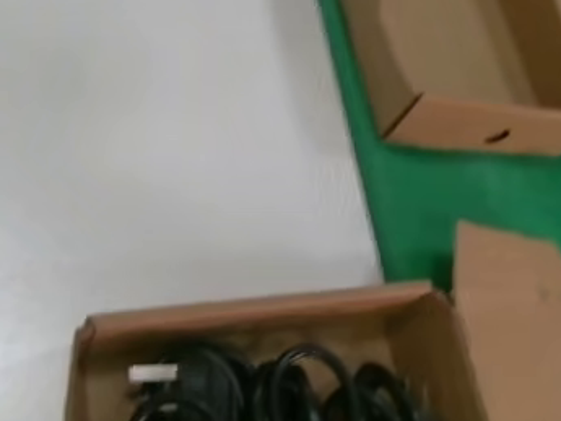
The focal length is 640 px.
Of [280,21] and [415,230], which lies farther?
[280,21]

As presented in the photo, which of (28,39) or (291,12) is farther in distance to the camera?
(291,12)

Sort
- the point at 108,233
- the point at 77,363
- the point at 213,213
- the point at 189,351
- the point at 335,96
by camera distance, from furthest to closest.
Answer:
the point at 335,96, the point at 213,213, the point at 108,233, the point at 189,351, the point at 77,363

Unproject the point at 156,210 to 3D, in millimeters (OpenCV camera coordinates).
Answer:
(-68, 0, 361)

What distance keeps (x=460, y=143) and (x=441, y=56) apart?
92 mm

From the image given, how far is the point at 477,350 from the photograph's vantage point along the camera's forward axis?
332 mm

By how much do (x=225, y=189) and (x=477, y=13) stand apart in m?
0.304

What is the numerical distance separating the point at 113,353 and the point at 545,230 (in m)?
0.321

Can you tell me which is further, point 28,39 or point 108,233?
point 28,39

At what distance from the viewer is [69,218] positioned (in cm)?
34.1

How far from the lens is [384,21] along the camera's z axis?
41.5 cm

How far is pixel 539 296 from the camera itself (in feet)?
1.320

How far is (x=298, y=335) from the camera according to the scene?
34.9 centimetres

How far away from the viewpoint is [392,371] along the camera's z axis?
36.1 centimetres

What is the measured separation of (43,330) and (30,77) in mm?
147

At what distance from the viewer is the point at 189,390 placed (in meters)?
0.298

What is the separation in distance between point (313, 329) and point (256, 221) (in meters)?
0.073

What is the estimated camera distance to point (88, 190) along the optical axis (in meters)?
0.351

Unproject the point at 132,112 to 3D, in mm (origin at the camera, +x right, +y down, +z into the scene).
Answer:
(-86, -57, 383)

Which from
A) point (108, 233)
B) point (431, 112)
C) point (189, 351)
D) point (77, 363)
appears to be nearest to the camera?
point (77, 363)

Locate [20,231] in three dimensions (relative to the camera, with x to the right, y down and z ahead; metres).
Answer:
(-0.131, 0.011, 0.329)

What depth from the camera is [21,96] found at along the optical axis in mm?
362

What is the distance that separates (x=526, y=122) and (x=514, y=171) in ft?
0.149
